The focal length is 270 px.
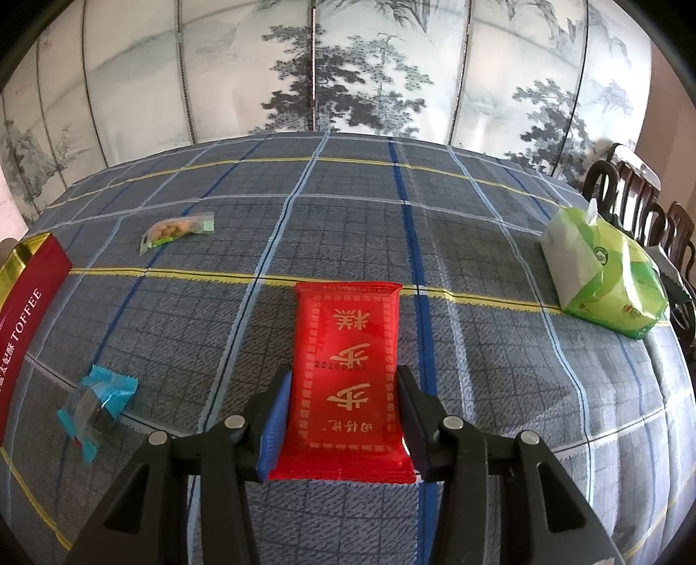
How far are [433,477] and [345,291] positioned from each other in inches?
3.98

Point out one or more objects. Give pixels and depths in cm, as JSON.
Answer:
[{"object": "red snack packet", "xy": [346, 370], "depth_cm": 11.5}]

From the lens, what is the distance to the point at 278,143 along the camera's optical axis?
0.365 meters

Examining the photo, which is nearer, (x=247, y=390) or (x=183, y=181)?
(x=247, y=390)

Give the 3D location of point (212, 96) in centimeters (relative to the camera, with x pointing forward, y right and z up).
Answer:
(66.2, -46.8, 73.5)

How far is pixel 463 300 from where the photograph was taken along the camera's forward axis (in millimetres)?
164

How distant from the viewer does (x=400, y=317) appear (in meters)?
0.154

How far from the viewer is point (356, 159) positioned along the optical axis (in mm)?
313

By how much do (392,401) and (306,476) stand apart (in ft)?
0.156

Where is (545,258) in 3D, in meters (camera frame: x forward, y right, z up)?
(0.203, 0.196, 0.041)

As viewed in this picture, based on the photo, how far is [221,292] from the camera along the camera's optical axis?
0.163 m

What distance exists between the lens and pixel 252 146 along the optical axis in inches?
14.12

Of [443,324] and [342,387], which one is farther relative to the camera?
[443,324]

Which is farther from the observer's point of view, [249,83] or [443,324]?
[249,83]

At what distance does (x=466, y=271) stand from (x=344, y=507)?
0.171 metres

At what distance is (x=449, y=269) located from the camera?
0.601 feet

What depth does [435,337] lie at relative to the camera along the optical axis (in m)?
0.146

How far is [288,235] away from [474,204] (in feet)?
0.659
